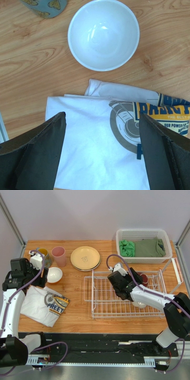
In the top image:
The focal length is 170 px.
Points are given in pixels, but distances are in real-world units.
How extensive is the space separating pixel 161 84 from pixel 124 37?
11.1cm

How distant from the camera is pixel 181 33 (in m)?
0.310

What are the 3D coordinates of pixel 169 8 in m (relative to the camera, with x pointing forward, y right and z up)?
(0.313, 0.139, 0.162)

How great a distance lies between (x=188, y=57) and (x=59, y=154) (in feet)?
0.964

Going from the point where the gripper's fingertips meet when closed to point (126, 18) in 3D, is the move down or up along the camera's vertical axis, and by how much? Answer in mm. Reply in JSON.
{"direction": "up", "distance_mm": 148}

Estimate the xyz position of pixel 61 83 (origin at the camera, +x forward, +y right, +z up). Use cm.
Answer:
(35.1, -6.8, 2.3)

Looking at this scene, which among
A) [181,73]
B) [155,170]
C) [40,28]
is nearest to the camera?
[155,170]

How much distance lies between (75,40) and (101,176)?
0.248 metres

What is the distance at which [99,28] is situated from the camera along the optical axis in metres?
0.317

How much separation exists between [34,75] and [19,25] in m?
0.108

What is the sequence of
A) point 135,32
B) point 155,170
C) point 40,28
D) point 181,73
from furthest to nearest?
point 40,28
point 181,73
point 135,32
point 155,170

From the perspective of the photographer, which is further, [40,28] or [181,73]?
[40,28]

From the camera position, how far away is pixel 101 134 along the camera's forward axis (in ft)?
1.007

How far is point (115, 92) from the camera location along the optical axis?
1.066 ft

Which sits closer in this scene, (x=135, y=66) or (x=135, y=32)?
(x=135, y=32)

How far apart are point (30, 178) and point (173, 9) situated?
0.353m

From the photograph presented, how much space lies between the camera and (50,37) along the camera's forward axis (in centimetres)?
35.3

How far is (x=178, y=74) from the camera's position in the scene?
0.313 m

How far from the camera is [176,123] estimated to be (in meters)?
0.276

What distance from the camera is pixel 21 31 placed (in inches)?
14.27

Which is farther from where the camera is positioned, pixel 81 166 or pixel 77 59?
pixel 81 166

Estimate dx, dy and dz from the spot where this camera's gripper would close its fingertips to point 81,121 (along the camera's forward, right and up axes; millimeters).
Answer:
(163, -30, -27)

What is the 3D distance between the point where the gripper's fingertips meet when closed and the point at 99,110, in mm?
160

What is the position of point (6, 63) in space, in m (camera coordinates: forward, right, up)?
(0.370, -0.186, 0.066)

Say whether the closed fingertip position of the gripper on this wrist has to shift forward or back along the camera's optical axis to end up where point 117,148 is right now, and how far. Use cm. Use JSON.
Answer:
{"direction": "forward", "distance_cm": 15.3}

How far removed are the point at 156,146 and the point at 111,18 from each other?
0.264 metres

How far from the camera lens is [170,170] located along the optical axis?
77mm
